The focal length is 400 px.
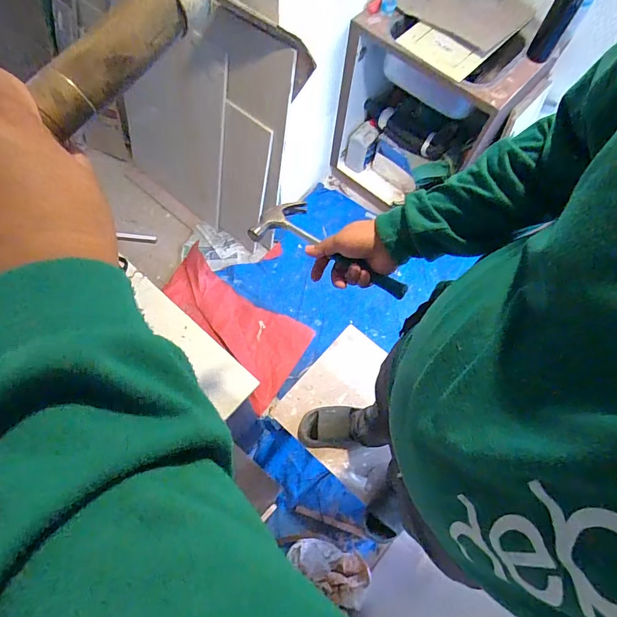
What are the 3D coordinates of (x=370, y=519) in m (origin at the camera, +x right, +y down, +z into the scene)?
(0.180, 0.615, 1.167)

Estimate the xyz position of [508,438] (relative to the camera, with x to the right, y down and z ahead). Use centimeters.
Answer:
(12.0, 7.9, 24.2)

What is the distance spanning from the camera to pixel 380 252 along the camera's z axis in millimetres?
547

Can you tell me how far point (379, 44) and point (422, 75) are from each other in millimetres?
348

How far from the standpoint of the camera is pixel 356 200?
85.97 inches

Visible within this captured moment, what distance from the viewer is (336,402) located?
4.343ft

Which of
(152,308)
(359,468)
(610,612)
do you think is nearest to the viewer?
(610,612)

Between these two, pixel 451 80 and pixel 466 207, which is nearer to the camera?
pixel 466 207

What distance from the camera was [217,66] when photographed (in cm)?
140.1

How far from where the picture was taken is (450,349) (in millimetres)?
321

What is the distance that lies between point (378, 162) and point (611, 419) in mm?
2038

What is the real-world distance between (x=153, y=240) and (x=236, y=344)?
773mm

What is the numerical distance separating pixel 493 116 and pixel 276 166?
82.4 centimetres

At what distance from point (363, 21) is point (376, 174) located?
0.744m

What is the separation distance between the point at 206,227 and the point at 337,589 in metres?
1.702

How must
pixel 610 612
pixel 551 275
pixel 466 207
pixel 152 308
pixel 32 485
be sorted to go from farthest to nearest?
pixel 152 308, pixel 466 207, pixel 551 275, pixel 610 612, pixel 32 485

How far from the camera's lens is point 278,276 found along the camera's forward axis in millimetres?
2044

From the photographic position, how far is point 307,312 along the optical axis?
6.555 ft

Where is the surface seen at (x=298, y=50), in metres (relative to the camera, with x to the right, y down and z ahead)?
(-0.032, -0.825, 1.284)

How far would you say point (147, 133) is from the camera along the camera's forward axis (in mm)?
1496

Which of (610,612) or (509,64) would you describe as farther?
(509,64)

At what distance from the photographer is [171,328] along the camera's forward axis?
3.303 feet

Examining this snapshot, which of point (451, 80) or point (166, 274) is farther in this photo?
point (166, 274)
